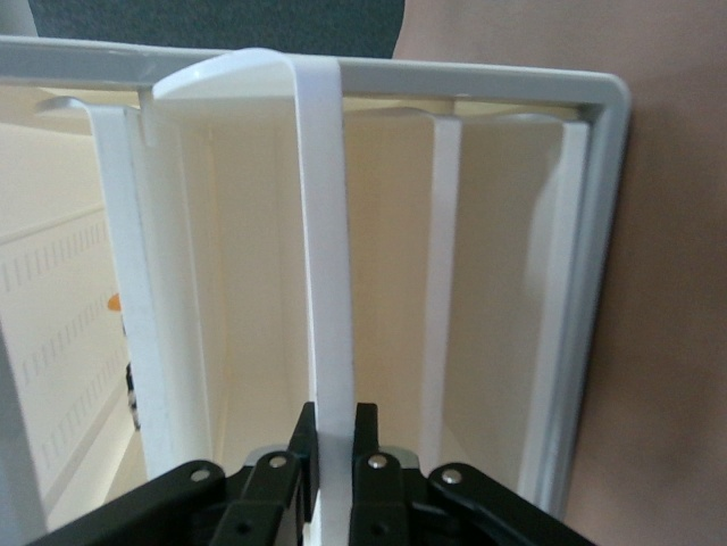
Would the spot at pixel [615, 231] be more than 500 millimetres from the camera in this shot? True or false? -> false
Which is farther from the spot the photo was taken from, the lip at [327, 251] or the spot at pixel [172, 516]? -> The farther one is the lip at [327, 251].
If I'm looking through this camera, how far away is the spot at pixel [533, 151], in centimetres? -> 23.3 centimetres.
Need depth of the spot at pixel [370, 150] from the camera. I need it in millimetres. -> The camera is 247 millimetres from the spot at pixel [370, 150].
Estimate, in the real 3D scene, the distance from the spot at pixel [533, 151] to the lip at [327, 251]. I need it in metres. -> It comes to 0.160 metres.
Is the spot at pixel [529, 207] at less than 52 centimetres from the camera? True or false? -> true
